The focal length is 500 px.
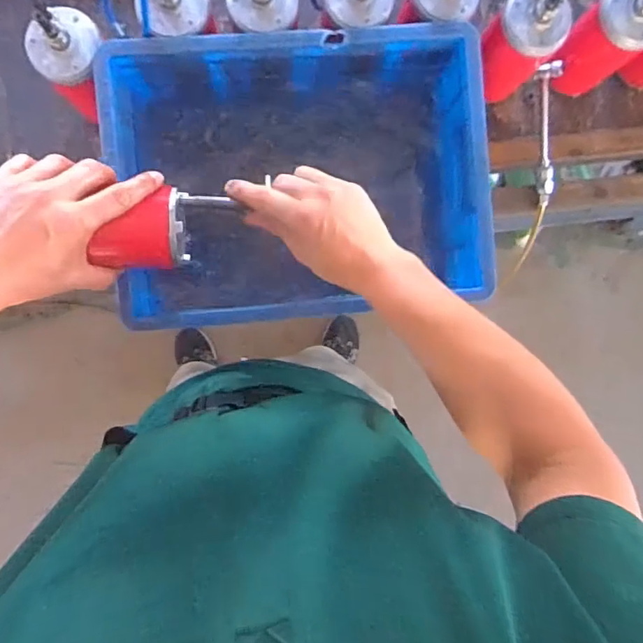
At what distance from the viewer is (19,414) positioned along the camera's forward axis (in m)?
1.331

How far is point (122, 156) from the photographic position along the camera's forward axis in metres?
0.526

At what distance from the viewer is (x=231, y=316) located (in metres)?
0.510

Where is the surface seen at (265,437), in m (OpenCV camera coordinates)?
(-0.046, 0.096, 0.410)

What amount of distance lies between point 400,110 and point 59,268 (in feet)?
1.335

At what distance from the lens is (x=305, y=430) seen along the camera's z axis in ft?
1.338

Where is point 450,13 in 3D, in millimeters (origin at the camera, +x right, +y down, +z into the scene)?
(135, -322, 521)

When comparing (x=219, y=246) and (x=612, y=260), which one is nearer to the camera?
(x=219, y=246)

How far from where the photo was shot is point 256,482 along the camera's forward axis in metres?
0.350

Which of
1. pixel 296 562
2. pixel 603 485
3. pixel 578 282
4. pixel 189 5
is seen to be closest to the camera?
pixel 296 562

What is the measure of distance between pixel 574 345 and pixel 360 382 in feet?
3.528

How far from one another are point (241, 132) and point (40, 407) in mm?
1106

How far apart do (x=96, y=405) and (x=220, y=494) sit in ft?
4.015

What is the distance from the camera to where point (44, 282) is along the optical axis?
411mm

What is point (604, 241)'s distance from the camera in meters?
1.467

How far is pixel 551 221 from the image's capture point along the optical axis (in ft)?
4.582

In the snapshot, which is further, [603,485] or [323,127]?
[323,127]

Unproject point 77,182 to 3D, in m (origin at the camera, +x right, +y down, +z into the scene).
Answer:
(-0.205, -0.117, 0.417)

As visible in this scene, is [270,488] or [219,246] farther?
[219,246]

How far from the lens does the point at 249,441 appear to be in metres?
0.409

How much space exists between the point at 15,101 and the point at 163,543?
2.016ft

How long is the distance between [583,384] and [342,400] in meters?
1.327

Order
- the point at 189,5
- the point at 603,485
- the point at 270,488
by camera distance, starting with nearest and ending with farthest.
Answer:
1. the point at 270,488
2. the point at 603,485
3. the point at 189,5
